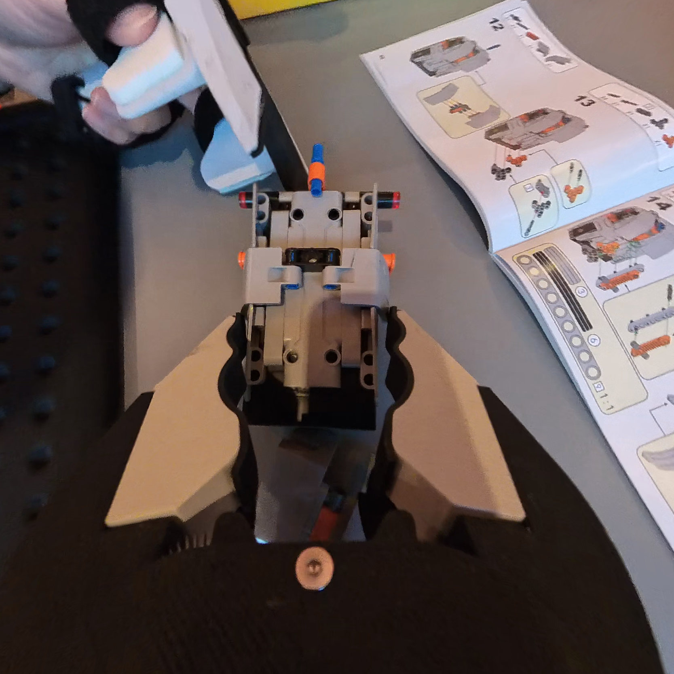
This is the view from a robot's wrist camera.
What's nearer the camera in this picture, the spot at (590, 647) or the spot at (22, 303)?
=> the spot at (590, 647)
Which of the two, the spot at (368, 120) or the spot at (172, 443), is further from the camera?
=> the spot at (368, 120)
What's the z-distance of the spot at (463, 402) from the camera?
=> 88 millimeters
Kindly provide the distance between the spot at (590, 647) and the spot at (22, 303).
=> 242 millimeters
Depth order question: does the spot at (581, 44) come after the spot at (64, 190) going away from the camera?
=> yes
